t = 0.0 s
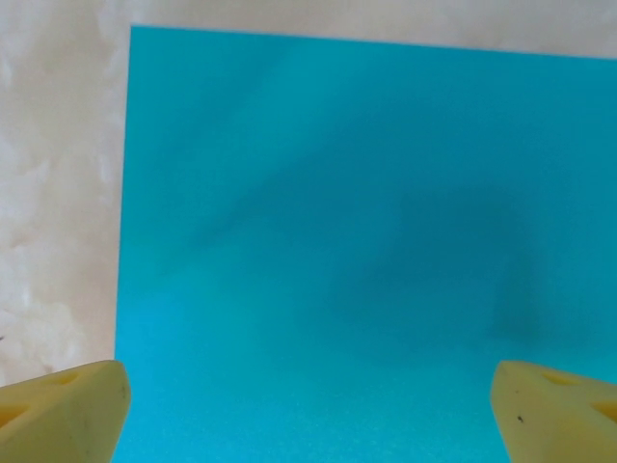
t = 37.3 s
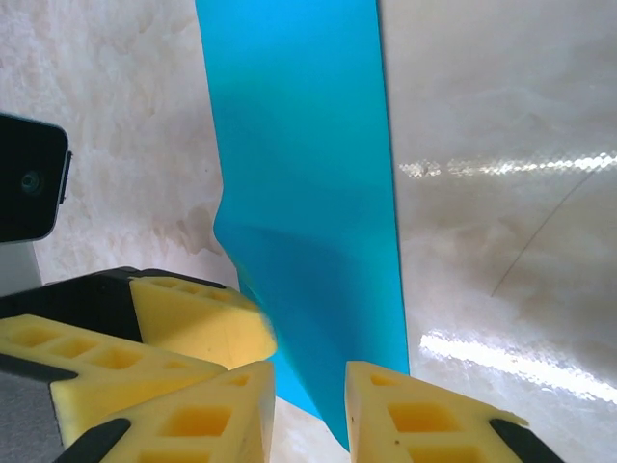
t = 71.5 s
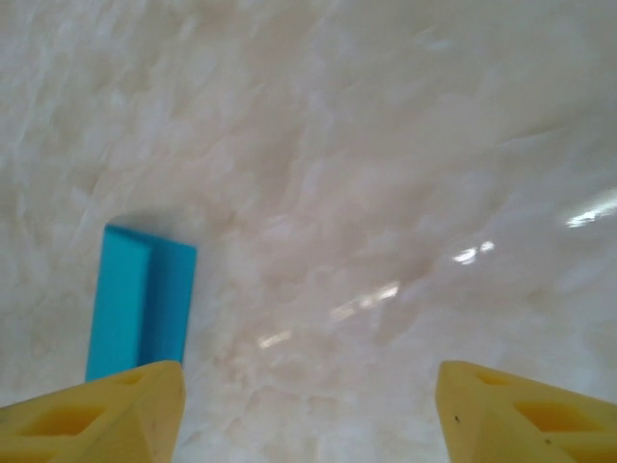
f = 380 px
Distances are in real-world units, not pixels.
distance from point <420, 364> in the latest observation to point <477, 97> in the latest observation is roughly 12.5 centimeters
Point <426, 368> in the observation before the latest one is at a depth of 12.5 centimeters.
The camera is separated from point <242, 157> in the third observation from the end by 11.3 centimeters.
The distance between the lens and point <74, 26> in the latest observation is 28.9 centimeters.
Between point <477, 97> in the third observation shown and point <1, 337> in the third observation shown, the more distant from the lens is point <1, 337> in the third observation shown.
